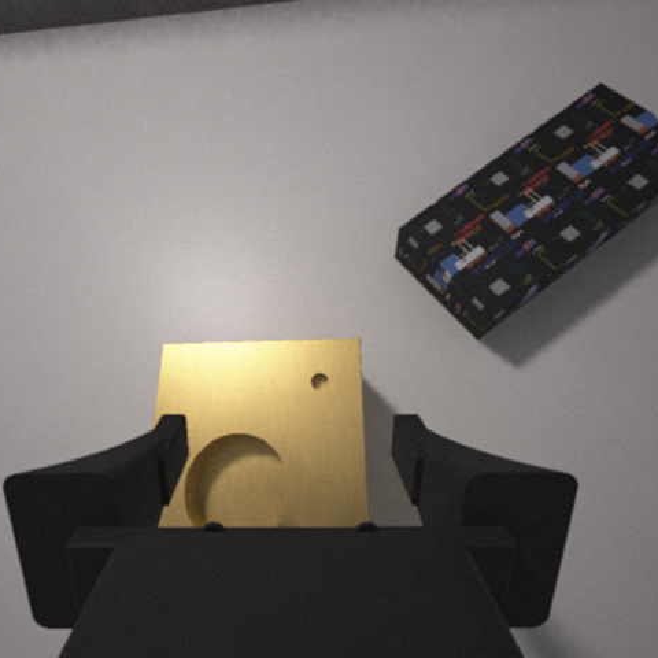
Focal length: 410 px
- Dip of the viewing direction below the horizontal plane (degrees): 69
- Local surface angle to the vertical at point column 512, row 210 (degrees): 90
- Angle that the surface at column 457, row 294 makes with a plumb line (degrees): 1
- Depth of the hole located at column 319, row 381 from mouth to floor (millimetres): 6
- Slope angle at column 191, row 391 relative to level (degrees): 0
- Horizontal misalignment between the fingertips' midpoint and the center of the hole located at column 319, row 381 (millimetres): 33
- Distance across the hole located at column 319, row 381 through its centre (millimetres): 9
